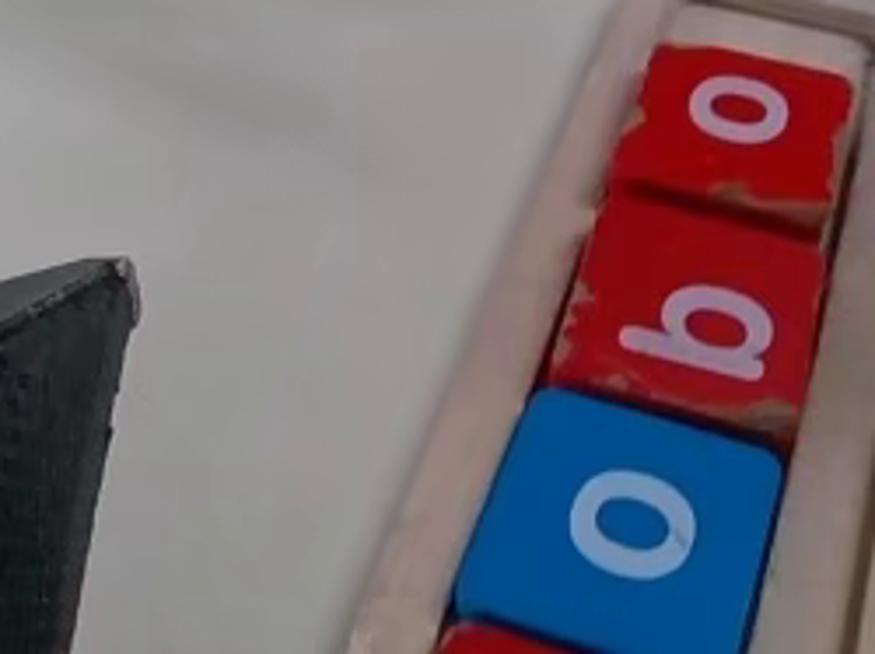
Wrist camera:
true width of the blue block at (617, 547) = 0.031 m
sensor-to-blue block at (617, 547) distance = 0.151 m
